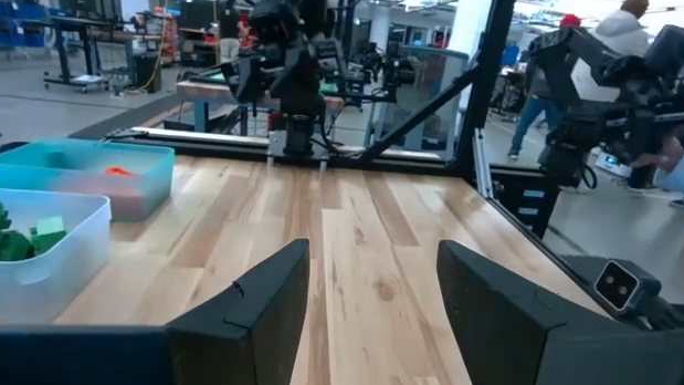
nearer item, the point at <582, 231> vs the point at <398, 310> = the point at <398, 310>
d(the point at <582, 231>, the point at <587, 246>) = 228 millimeters
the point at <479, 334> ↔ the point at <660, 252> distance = 3092 millimeters
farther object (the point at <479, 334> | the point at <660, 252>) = the point at <660, 252>
